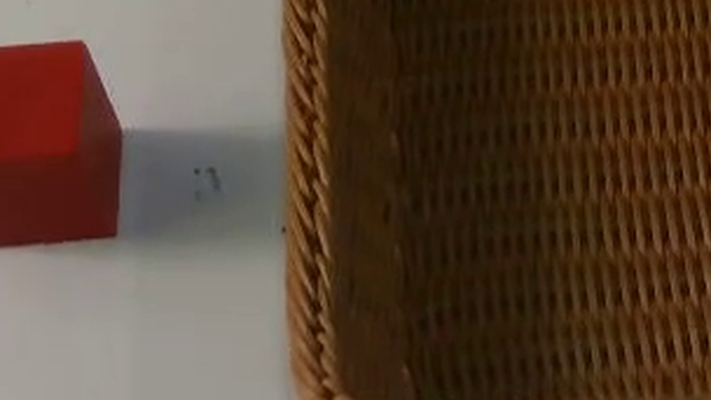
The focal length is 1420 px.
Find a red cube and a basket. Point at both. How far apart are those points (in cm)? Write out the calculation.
Red cube: at (24, 127), depth ~ 47.4 cm
Basket: at (616, 209), depth ~ 51.1 cm
Difference across the image ~ 20.0 cm
Depth difference = 51.1 - 47.4 = 3.7 cm
Total distance = sqrt(difference across the image**2 + depth difference**2) = sqrt(20.0**2 + 3.7**2) = 20.3 cm
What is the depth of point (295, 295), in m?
0.42
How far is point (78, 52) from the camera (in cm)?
49.1
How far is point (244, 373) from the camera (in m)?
0.48
